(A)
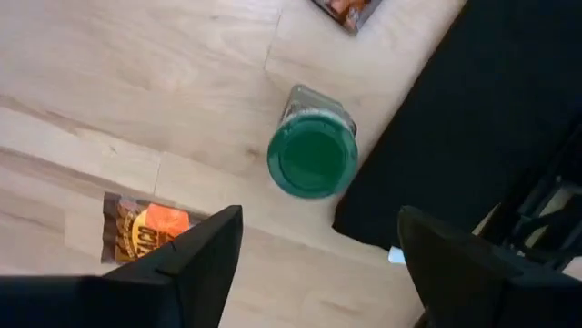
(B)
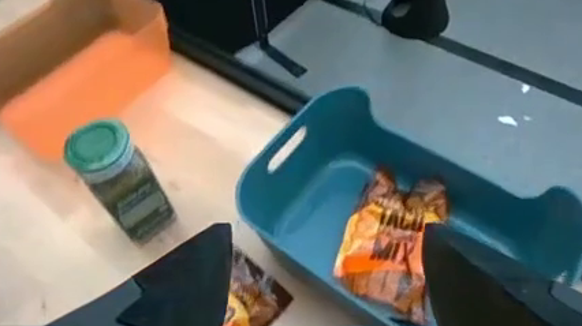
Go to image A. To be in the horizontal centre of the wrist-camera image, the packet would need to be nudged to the right.
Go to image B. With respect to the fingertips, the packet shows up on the right side of the frame.
